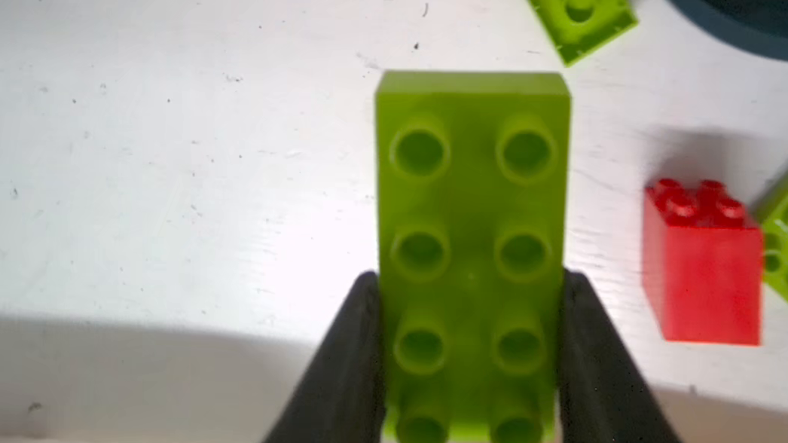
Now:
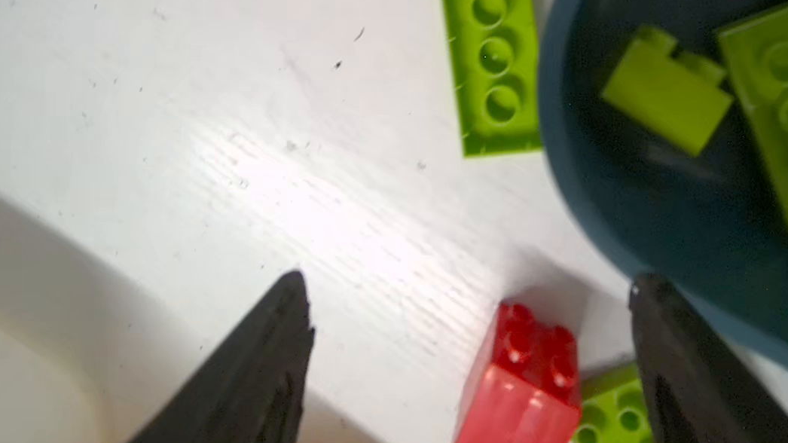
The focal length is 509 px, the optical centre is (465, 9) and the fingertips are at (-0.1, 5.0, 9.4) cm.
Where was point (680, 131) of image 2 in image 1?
out of view
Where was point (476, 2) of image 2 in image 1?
out of view
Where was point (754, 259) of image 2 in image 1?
out of view
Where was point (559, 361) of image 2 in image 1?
[722, 200]
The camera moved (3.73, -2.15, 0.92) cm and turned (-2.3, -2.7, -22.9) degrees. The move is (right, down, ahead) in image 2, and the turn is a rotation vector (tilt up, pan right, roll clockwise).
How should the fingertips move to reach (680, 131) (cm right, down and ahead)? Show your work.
Match in image 1: out of view, so can't triangulate
Depth by eye ≈ 14.6 cm
Right of the camera ≈ 6.2 cm
Down from the camera ≈ 3.3 cm
Offset = (right, down, depth) - fingertips = (6.2, 3.3, 14.6) - (-0.1, 5.0, 9.4) = (6.3, -1.7, 5.2) cm
Would the fingertips close on that exact spot? no
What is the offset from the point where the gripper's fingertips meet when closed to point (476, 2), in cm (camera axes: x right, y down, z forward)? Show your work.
Match in image 1: out of view, so can't triangulate
Depth by eye ≈ 17.7 cm
Right of the camera = (x - centre x) · depth / focal length = (476 - 465) · 17.7 / 509 = 0.4 cm
Down from the camera = (y - centre y) · depth / focal length = (2 - 9) · 17.7 / 509 = -0.2 cm
Offset = (right, down, depth) - fingertips = (0.4, -0.2, 17.7) - (-0.1, 5.0, 9.4) = (0.5, -5.2, 8.3) cm
Would the fingertips close on that exact spot? no
